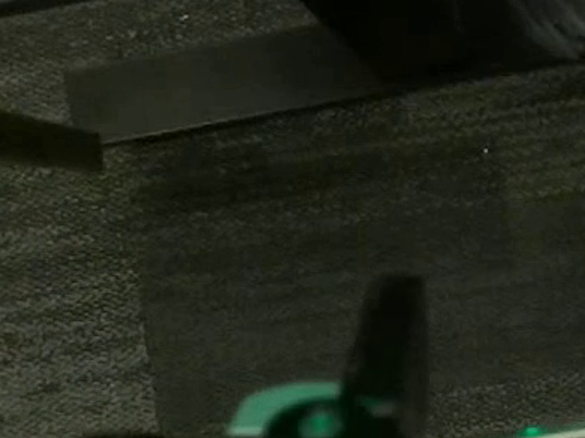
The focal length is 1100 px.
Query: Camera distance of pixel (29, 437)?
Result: Roughly 118.3 centimeters
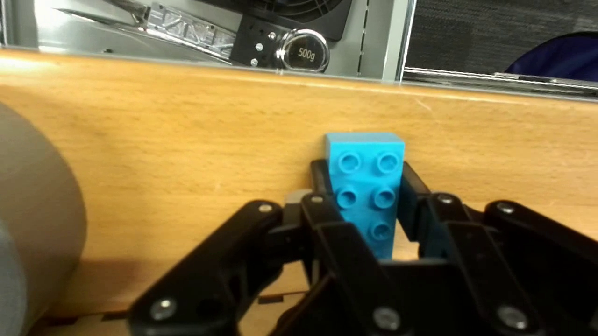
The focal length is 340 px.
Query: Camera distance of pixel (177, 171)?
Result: Roughly 17.2 centimeters
